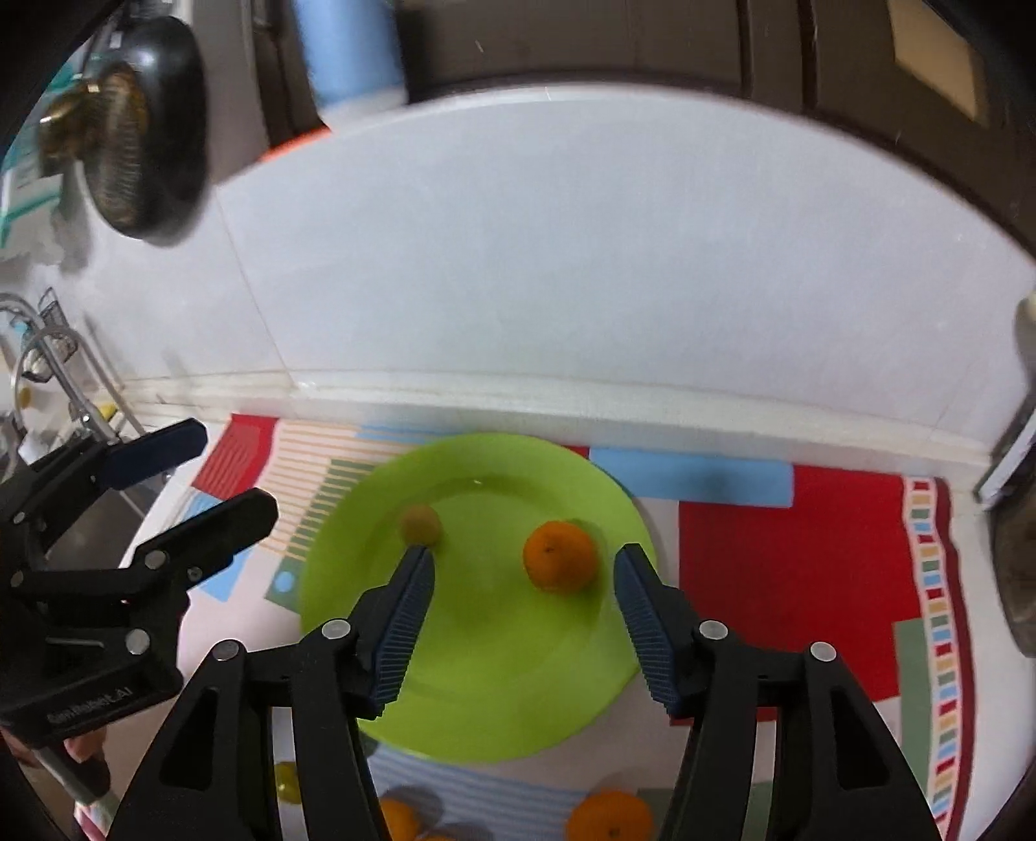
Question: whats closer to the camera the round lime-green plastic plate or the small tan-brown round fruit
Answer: round lime-green plastic plate

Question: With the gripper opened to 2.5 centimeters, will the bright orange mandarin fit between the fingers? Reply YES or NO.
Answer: NO.

